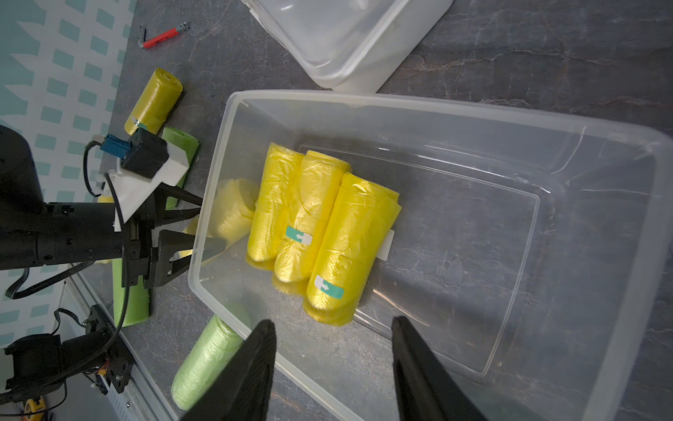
camera depth of pixel column 338, row 206 = 21.8 centimetres
spatial distance pixel column 416, row 204 to pixel column 338, row 206 = 8.0 centimetres
viewer distance to pixel column 457, row 231 = 21.5 centimetres
pixel column 496, row 67 depth from viewpoint = 21.0 centimetres
camera-to-pixel column 231, row 86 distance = 38.0 centimetres
lens-to-pixel column 416, row 204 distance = 23.4 centimetres
